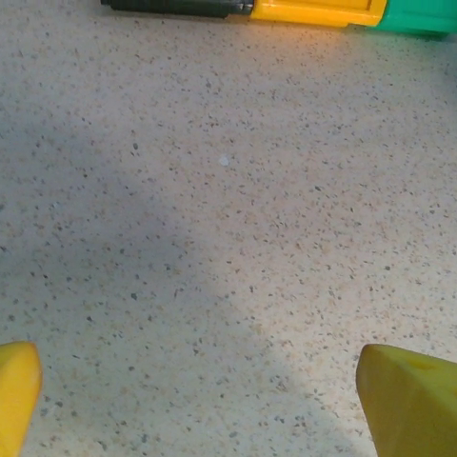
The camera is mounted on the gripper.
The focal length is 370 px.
The forward offset of the green container near (413, 16) from the gripper's fingertips along the gripper's axis is 0.315 meters.
The forward offset of the yellow container near (335, 13) from the gripper's fingertips along the gripper's axis is 0.297 meters.
For alignment with the green container near (413, 16), the direction of travel is right.
In the gripper frame, the vertical correction needed to align with the yellow container near (335, 13) is 0.093 meters up.
I need to move sideways to line up with the yellow container near (335, 13), and the move is 0.116 meters right.
